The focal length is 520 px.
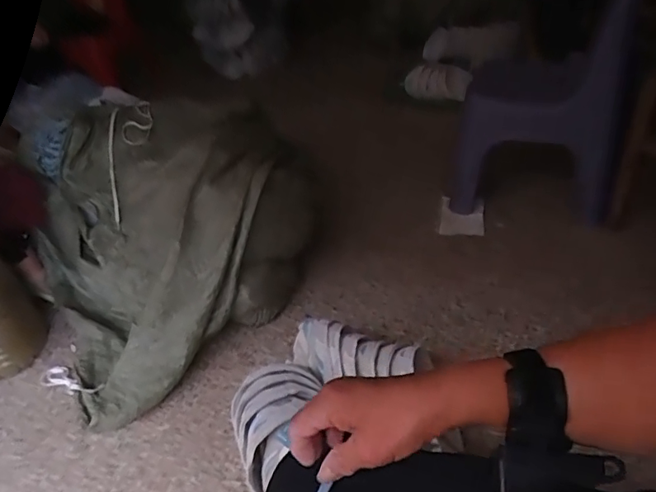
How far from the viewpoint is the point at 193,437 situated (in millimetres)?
981

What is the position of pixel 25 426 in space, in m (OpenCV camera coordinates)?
(-0.608, 0.363, 1.041)

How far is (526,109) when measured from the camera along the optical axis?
1.18 meters

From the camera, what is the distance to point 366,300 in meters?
1.20

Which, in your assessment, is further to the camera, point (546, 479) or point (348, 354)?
point (348, 354)

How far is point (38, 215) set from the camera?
4.023 feet

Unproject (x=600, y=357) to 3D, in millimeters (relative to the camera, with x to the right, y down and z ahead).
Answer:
(177, 72, 337)

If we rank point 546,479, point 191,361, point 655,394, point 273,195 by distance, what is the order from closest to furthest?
1. point 655,394
2. point 546,479
3. point 191,361
4. point 273,195

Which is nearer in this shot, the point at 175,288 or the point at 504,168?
the point at 175,288

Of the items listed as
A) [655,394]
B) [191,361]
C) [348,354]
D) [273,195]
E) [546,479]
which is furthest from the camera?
[273,195]

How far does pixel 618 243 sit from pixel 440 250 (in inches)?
15.60

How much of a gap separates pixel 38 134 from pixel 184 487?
93.4cm

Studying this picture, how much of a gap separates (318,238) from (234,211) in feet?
0.93

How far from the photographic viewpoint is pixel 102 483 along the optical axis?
922 millimetres

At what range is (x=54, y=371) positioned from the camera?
1138mm

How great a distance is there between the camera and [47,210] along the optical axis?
4.028 ft

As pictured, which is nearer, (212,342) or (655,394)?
(655,394)

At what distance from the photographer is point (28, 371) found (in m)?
1.15

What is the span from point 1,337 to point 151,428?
40.6 centimetres

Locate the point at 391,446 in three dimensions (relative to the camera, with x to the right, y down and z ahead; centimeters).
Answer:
(4.3, 13.5, 35.0)

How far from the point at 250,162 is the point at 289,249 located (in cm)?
23.0

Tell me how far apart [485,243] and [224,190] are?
660 mm

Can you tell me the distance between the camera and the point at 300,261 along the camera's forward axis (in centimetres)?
126.2
